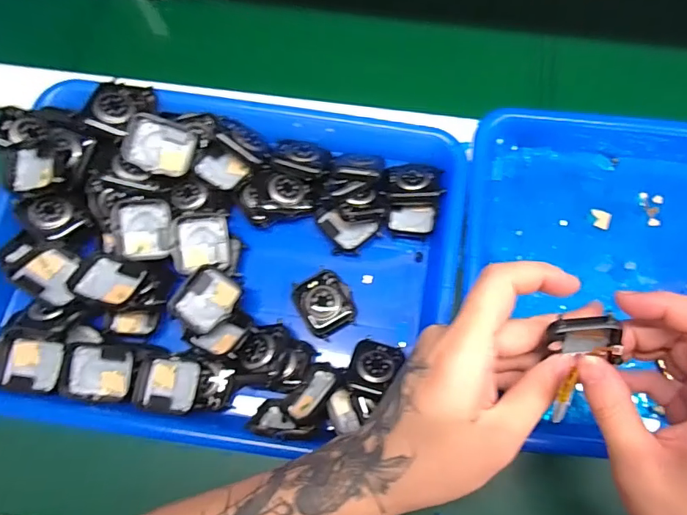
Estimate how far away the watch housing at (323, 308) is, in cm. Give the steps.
Opposite edges: (309, 277), (340, 330)
Physical span ~ 4.4 cm
Apparent span = sqrt((340 - 309)**2 + (330 - 277)**2) = 61 px
Focal length ~ 460 px
Depth = focal length * physical span / apparent span = 460 * 4.4 / 61 = 33.2 cm
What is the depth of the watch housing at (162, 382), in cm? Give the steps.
Opposite edges: (134, 384), (199, 384)
Physical span ~ 4.3 cm
Apparent span = 199 - 134 = 65 px
Depth = focal length * physical span / apparent span = 460 * 4.3 / 65 = 30.4 cm
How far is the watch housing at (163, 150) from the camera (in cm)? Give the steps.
Opposite edges: (125, 133), (193, 160)
Physical span ~ 5.2 cm
Apparent span = sqrt((193 - 125)**2 + (160 - 133)**2) = 73 px
Depth = focal length * physical span / apparent span = 460 * 5.2 / 73 = 32.8 cm
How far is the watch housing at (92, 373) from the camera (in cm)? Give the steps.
Opposite edges: (63, 373), (133, 373)
Physical span ~ 4.7 cm
Apparent span = 133 - 63 = 70 px
Depth = focal length * physical span / apparent span = 460 * 4.7 / 70 = 30.9 cm
